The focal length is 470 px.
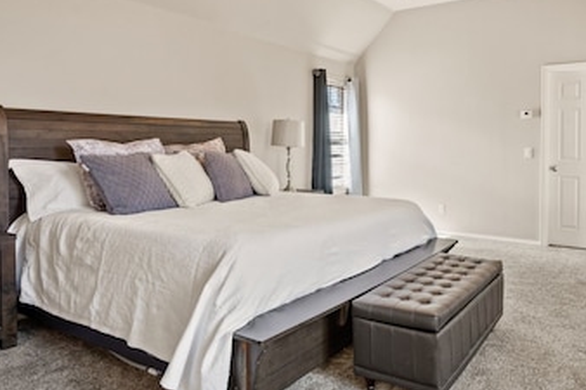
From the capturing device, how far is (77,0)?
13.1 feet

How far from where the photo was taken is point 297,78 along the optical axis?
5904 mm

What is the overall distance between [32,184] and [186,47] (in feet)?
6.35

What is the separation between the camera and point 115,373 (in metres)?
2.79

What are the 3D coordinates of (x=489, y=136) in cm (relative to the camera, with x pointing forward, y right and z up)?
(542, 244, 73)

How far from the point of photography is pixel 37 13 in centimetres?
381

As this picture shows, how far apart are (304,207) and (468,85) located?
10.9 ft

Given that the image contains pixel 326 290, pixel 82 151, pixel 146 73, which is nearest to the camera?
pixel 326 290

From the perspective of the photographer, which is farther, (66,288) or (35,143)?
(35,143)

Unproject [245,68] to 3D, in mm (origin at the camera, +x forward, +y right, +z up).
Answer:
(5324, -487, 1432)

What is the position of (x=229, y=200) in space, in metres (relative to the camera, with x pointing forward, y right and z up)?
(3.94, -0.46, -0.02)

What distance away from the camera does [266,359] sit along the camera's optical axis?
83.6 inches

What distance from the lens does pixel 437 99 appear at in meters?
5.84

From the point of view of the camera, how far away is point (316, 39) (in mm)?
5805

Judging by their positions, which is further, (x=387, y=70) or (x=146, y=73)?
(x=387, y=70)

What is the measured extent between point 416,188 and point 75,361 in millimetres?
4423

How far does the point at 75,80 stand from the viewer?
13.3 feet

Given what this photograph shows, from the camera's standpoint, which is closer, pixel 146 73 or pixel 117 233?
pixel 117 233

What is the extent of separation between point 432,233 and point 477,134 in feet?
8.13

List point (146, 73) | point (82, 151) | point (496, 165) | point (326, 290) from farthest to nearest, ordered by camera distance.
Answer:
point (496, 165), point (146, 73), point (82, 151), point (326, 290)

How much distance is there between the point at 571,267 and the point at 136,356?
3.76m

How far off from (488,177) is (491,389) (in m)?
3.72

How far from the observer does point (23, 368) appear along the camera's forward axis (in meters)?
2.96
